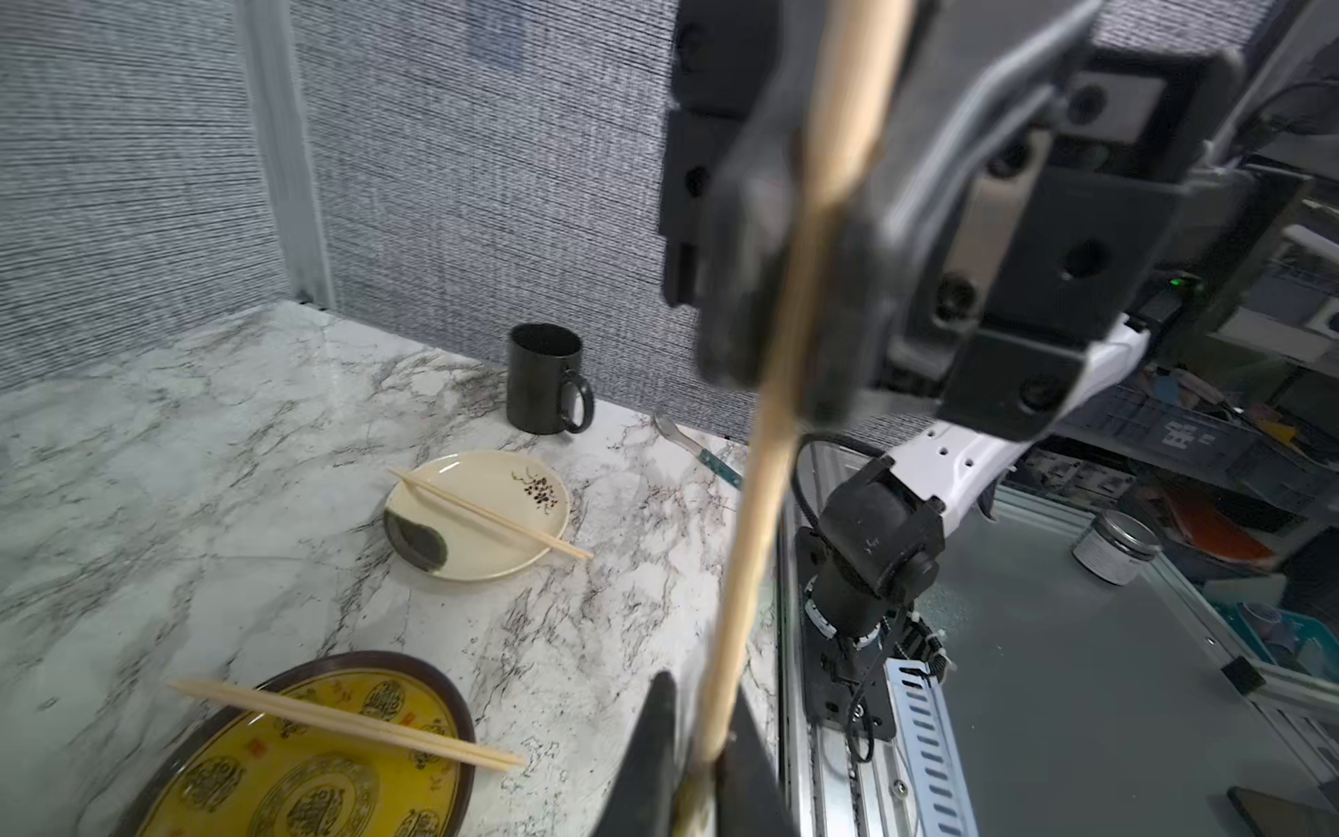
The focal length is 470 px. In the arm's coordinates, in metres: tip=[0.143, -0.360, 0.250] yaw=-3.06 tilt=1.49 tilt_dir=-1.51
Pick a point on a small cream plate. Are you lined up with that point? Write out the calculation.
Small cream plate: at (504, 480)
Spot straight below the gripper: below the image
Gap right in the image ≈ -0.126 m
Gap up in the image ≈ 0.305 m
Image right, in the arm's axes = (cos(yaw), sin(yaw)) = (cos(-3.06), sin(-3.06)) = (-0.997, -0.082)
Image up, in the arm's axes = (-sin(yaw), cos(yaw)) = (0.082, -0.997)
Move = gap right × image right + gap up × image up = -0.126 × (-0.997, -0.082) + 0.305 × (0.082, -0.997) = (0.151, -0.294) m
New position = tip + move = (0.143, -0.360) + (0.151, -0.294) = (0.294, -0.654) m
Length of the move = √(0.151² + (-0.294)²) = 0.331 m
Lined up (within 0.02 m)? 0.331 ≥ 0.02, so no
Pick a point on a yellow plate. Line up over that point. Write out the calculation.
Yellow plate: at (262, 777)
Spot straight below the gripper: below the image
Gap right in the image ≈ -0.172 m
Gap up in the image ≈ 0.063 m
Image right, in the arm's axes = (cos(yaw), sin(yaw)) = (cos(-3.06), sin(-3.06)) = (-0.997, -0.082)
Image up, in the arm's axes = (-sin(yaw), cos(yaw)) = (0.082, -0.997)
Move = gap right × image right + gap up × image up = -0.172 × (-0.997, -0.082) + 0.063 × (0.082, -0.997) = (0.177, -0.049) m
New position = tip + move = (0.143, -0.360) + (0.177, -0.049) = (0.320, -0.409) m
Length of the move = √(0.177² + (-0.049)²) = 0.184 m
Lined up before moving (within 0.02 m)? 0.184 ≥ 0.02, so no
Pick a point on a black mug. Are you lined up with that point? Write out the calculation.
Black mug: at (546, 381)
Spot straight below the gripper: below the image
Gap right in the image ≈ -0.111 m
Gap up in the image ≈ 0.391 m
Image right, in the arm's axes = (cos(yaw), sin(yaw)) = (cos(-3.06), sin(-3.06)) = (-0.997, -0.082)
Image up, in the arm's axes = (-sin(yaw), cos(yaw)) = (0.082, -0.997)
Move = gap right × image right + gap up × image up = -0.111 × (-0.997, -0.082) + 0.391 × (0.082, -0.997) = (0.143, -0.381) m
New position = tip + move = (0.143, -0.360) + (0.143, -0.381) = (0.286, -0.741) m
Length of the move = √(0.143² + (-0.381)²) = 0.407 m
Lined up (within 0.02 m)? 0.407 ≥ 0.02, so no
